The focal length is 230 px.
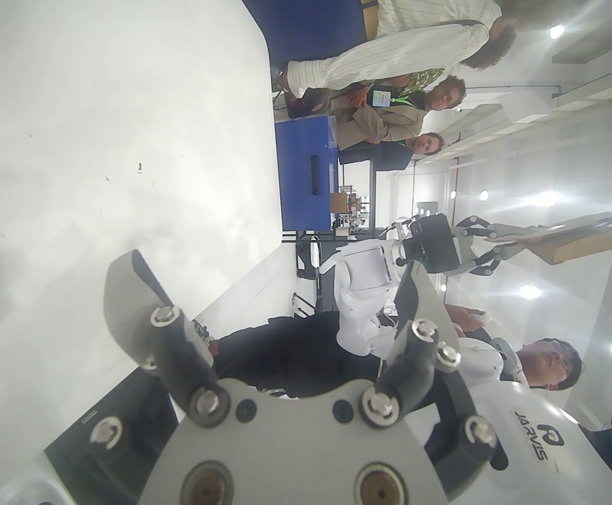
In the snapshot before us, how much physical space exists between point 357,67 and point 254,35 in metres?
0.336

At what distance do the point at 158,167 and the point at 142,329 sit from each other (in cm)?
26.5

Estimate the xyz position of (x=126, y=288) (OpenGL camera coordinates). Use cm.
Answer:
(-6.2, -1.3, -8.0)

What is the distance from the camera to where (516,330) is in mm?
4497

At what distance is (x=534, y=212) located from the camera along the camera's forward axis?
441.6 cm

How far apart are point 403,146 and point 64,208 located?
2374 millimetres

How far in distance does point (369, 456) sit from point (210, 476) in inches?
1.42

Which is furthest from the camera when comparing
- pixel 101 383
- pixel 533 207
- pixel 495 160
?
pixel 495 160

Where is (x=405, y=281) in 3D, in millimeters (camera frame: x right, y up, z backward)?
(54, -15, -114)

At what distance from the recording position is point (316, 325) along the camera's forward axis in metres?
0.942

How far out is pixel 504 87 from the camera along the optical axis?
4532 mm

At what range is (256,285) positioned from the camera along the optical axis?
2198 mm

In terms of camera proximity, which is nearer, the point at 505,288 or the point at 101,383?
the point at 101,383

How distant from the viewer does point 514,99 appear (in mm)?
4597

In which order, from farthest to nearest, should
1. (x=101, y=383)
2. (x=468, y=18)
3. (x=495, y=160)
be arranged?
(x=495, y=160)
(x=468, y=18)
(x=101, y=383)

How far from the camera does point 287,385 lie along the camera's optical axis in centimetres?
84.9

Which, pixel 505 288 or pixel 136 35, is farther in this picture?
pixel 505 288

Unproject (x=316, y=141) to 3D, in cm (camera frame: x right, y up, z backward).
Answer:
(6.8, 39.5, -81.2)

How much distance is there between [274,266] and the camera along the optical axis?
2681 millimetres

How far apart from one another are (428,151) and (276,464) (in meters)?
2.491

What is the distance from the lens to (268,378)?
0.904 m

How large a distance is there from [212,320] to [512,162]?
7112 mm

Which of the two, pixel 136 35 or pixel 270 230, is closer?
pixel 136 35
